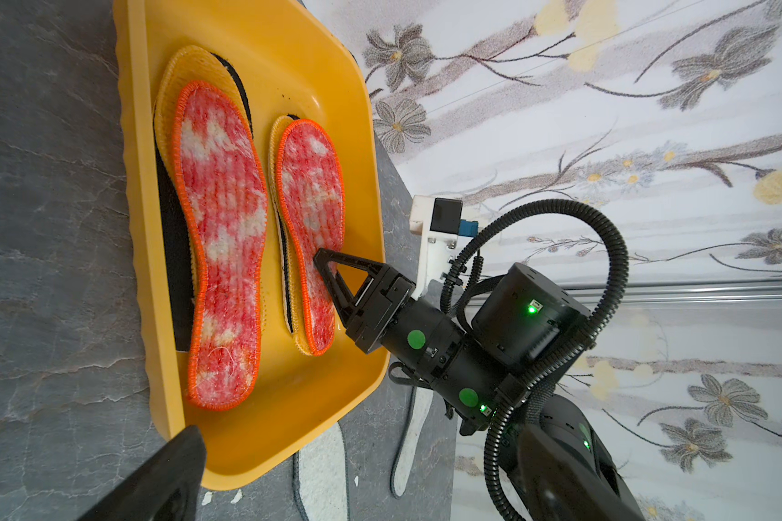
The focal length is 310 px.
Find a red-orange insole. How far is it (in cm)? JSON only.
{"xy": [218, 174], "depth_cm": 23.4}
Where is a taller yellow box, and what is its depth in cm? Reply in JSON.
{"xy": [300, 75], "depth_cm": 33.5}
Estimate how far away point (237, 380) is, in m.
0.240
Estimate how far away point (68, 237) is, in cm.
18.7
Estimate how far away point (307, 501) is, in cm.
32.7
